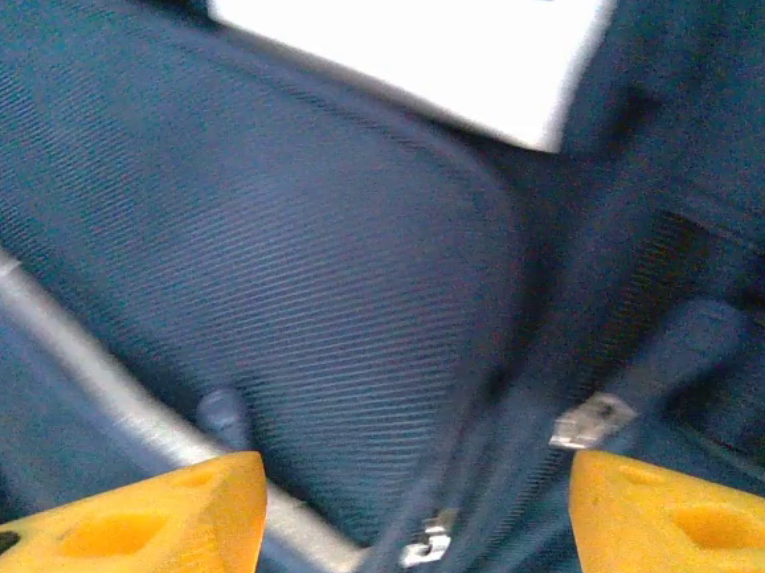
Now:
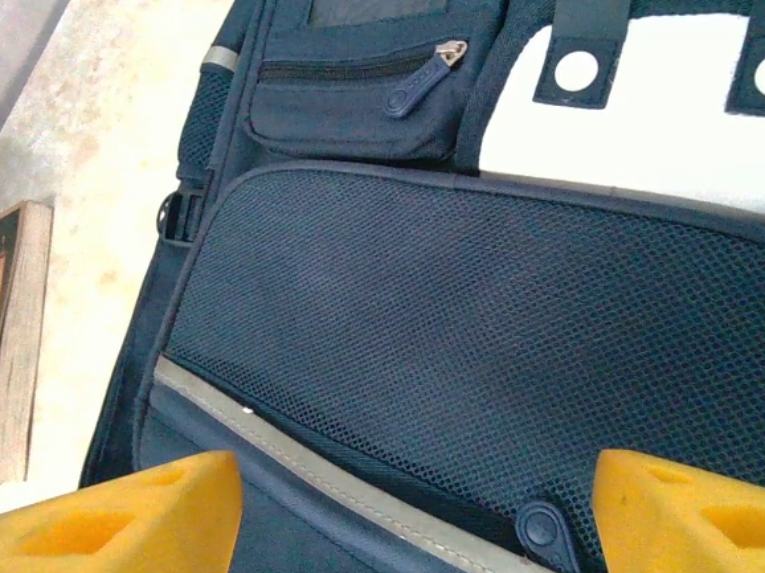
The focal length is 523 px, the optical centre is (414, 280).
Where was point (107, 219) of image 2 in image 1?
out of view
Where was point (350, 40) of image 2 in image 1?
out of view
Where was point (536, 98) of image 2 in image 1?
out of view
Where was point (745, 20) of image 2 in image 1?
out of view
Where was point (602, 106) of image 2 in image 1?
out of view
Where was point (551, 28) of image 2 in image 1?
out of view
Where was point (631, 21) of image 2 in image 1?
out of view
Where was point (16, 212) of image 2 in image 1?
out of view
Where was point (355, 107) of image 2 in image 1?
out of view
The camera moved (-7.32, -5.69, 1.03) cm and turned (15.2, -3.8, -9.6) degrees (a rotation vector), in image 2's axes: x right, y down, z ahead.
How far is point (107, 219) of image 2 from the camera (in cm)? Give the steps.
Match in image 1: out of view, so can't triangulate
Depth by eye ≈ 37.3 cm
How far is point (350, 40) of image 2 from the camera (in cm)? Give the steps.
Match in image 1: out of view, so can't triangulate
Depth by eye ≈ 22.6 cm
